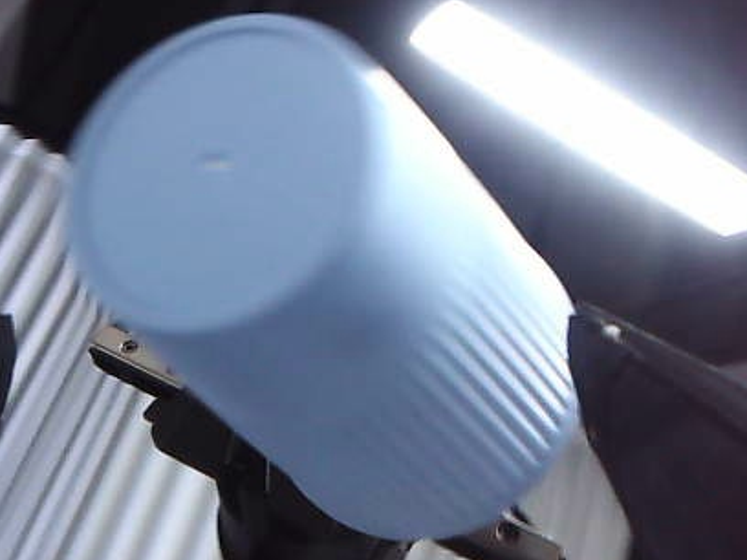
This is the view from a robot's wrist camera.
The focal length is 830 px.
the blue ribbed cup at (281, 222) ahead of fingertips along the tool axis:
1.8 centimetres
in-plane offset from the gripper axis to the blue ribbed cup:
0.2 centimetres left; 1.2 centimetres up
